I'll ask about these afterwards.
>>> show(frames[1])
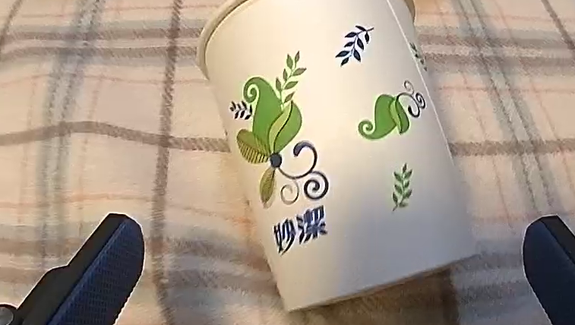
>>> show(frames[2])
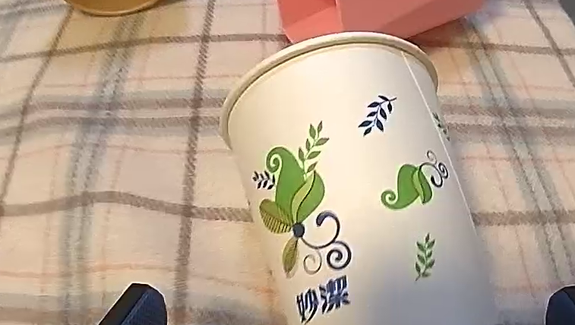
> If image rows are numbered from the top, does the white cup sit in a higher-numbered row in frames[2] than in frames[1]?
yes
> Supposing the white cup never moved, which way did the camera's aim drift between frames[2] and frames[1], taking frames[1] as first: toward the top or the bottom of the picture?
the top
